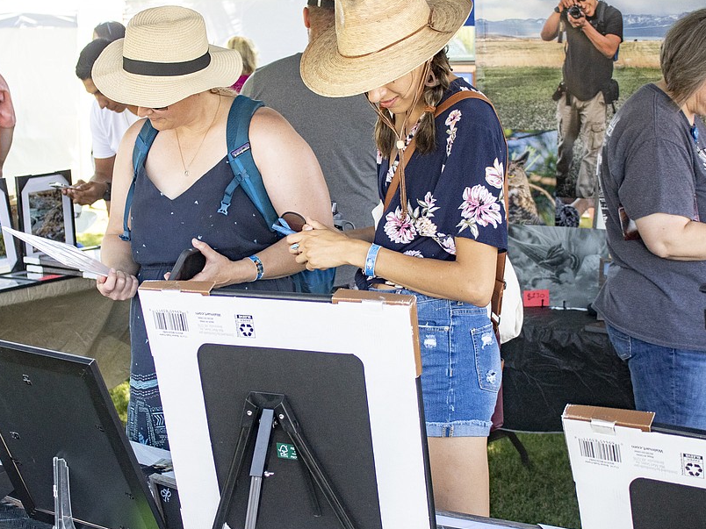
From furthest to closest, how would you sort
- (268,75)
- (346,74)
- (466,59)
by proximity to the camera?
(466,59) > (268,75) > (346,74)

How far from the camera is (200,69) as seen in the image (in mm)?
1992

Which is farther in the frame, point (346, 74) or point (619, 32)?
point (619, 32)

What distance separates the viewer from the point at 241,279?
1.93 m

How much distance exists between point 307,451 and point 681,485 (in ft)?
1.44

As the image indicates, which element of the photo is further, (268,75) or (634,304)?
(268,75)

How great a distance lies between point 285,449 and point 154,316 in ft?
0.79

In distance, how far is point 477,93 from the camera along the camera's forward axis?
1670mm

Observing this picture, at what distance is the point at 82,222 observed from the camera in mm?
7440

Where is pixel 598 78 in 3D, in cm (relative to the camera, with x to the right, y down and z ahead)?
(93, -71, 364)

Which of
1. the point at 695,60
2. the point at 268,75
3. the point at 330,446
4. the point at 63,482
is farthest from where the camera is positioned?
the point at 268,75

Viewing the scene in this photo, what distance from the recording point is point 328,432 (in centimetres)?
115

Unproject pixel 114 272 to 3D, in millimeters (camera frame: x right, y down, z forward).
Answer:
(-518, 17, 2020)

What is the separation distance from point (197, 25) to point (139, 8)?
607cm

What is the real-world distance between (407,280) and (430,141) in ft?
0.82

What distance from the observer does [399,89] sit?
171 centimetres

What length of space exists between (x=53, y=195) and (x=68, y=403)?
246cm

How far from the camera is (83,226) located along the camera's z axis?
300 inches

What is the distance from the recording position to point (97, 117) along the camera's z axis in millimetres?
4122

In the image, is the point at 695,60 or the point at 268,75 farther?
the point at 268,75

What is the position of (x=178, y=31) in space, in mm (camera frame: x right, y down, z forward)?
(-379, -508, 2026)

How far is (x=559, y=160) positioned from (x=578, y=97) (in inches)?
9.9

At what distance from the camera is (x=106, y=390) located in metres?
1.30
